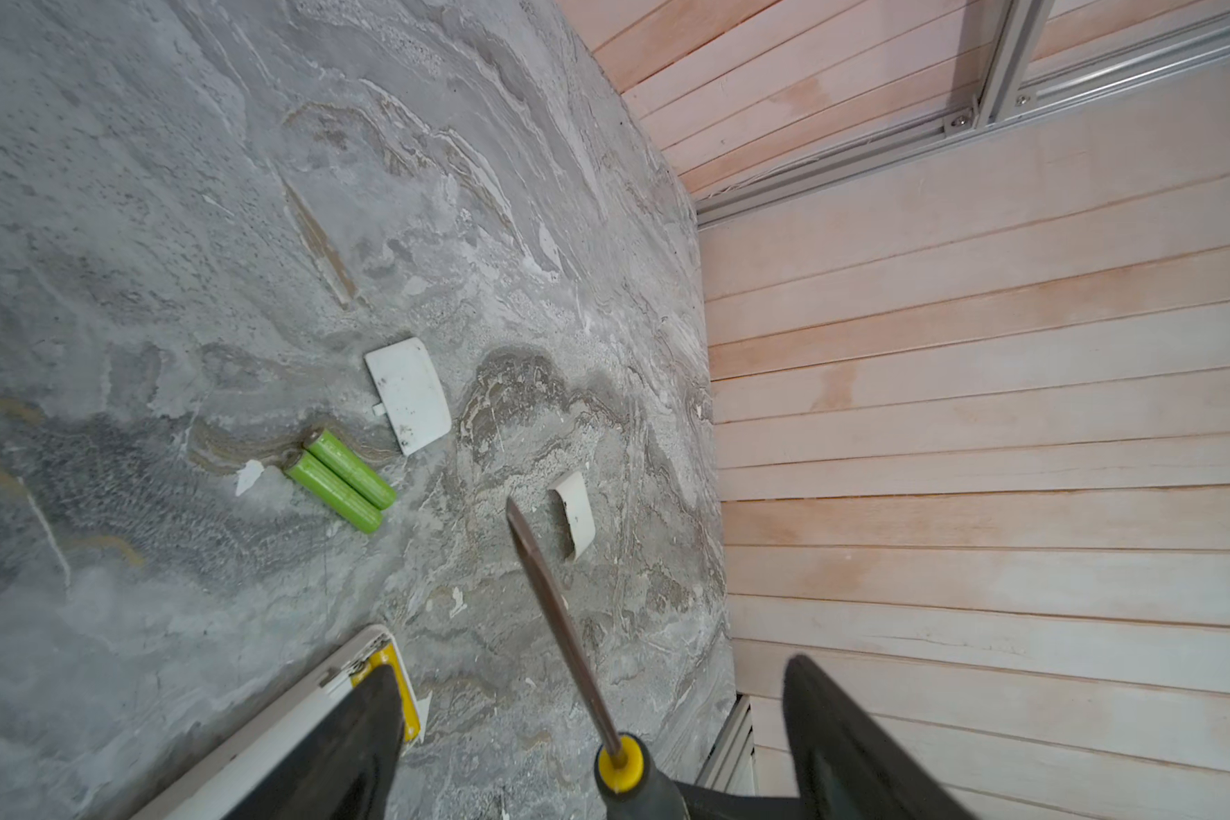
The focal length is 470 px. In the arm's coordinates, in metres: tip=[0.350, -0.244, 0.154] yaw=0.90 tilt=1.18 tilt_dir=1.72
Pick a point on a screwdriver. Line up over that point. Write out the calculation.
Screwdriver: at (639, 794)
Where the gripper would land: (240, 636)
Error right in the picture ≈ 0.053 m
Error up in the picture ≈ -0.038 m
Picture right, in the arm's axes = (cos(yaw), sin(yaw)) = (cos(0.90), sin(0.90)) = (0.622, 0.783)
Picture up, in the arm's axes = (-sin(yaw), cos(yaw)) = (-0.783, 0.622)
Move = error right · picture right + error up · picture up = 0.053 · (0.622, 0.783) + (-0.038) · (-0.783, 0.622) = (0.063, 0.018) m
New position = tip + move = (0.350, -0.244) + (0.063, 0.018) = (0.413, -0.226) m
Length of the move = √(0.063² + 0.018²) = 0.066 m
Lined up before moving (within 0.02 m)? 0.066 ≥ 0.02, so no
